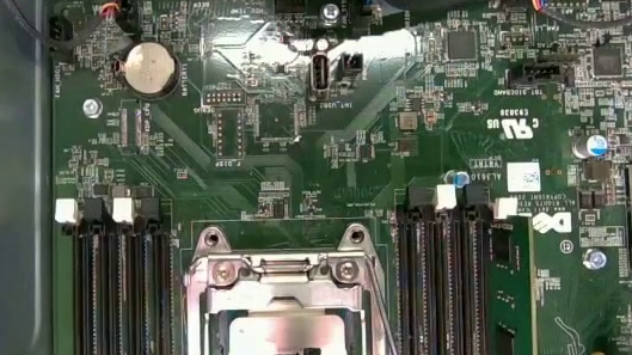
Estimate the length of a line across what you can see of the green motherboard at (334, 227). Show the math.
True size ≈ 21.9 cm
Endpoints: (56, 227), (630, 227)
Size in the image = 630 - 56 = 574 px
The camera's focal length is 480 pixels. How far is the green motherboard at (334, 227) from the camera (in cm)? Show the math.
Depth = focal length * true size / size in the image = 480 * 21.9 / 574 = 18.3 cm
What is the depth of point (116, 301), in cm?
18.1
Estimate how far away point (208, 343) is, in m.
0.178
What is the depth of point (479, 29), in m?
0.188
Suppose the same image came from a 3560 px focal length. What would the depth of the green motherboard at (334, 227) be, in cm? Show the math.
Depth = focal length * true size / size in the image = 3560 * 21.9 / 574 = 135.8 cm
